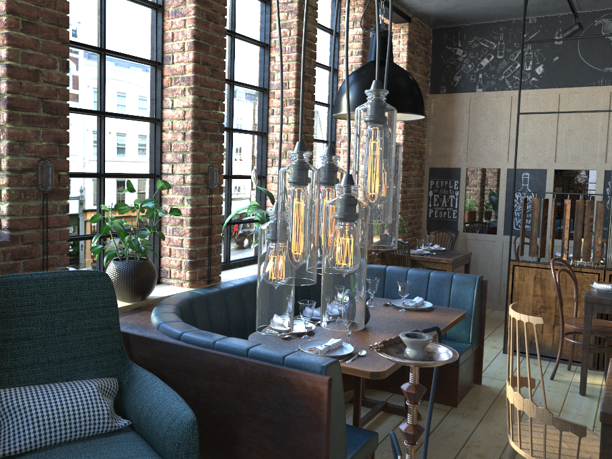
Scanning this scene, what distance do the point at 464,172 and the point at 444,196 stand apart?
361 mm

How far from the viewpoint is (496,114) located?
6946 mm

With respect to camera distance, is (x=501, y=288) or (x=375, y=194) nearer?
(x=375, y=194)

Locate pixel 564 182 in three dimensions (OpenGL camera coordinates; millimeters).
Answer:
(2806, 511, -6666)

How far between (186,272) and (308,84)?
1932 millimetres

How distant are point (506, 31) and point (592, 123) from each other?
1404 millimetres

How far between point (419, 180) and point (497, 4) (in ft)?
6.85

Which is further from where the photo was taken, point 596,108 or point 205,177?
point 596,108

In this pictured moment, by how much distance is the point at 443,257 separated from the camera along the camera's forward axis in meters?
6.08

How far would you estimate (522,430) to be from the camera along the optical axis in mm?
2670

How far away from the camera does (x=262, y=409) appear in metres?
2.34

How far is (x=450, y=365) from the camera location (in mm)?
4040

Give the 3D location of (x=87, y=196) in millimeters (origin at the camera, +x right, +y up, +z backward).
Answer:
(-1197, 179, -3182)

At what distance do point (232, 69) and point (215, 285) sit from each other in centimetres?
159

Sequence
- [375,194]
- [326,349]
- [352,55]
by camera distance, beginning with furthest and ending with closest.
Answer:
[352,55] → [326,349] → [375,194]

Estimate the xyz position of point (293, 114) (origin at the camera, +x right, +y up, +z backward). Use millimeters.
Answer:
(-101, 884, -4534)

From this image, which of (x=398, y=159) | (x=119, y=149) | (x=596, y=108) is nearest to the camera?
(x=398, y=159)

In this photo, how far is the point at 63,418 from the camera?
2172 mm

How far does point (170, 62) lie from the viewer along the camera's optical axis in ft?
11.6

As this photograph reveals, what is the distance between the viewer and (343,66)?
563cm

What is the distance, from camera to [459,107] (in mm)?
7138

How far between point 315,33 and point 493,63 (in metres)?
3.07

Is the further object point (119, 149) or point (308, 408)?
point (119, 149)
